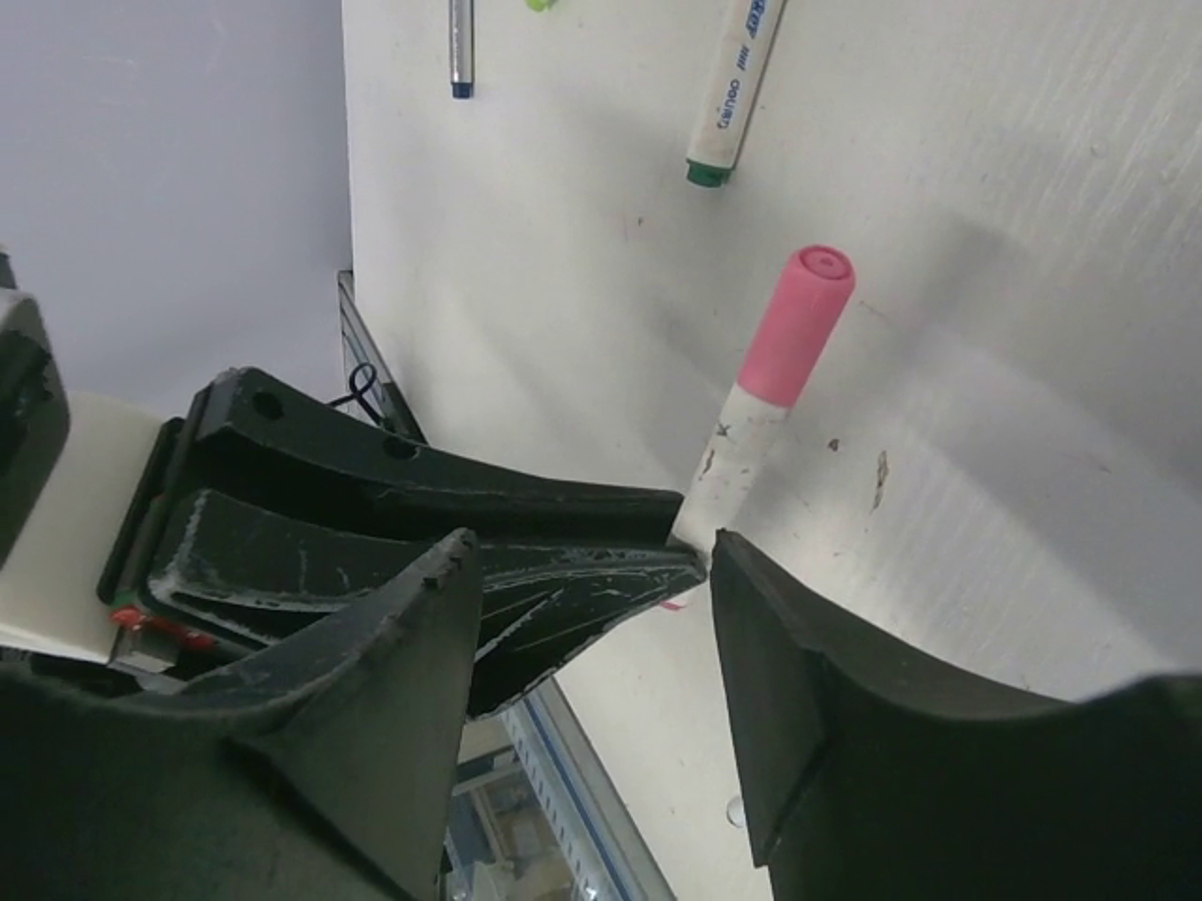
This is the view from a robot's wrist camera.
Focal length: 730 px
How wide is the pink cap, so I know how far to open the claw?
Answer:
Approx. 1.1 centimeters.
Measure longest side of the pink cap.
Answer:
Approx. 3.0 centimeters.
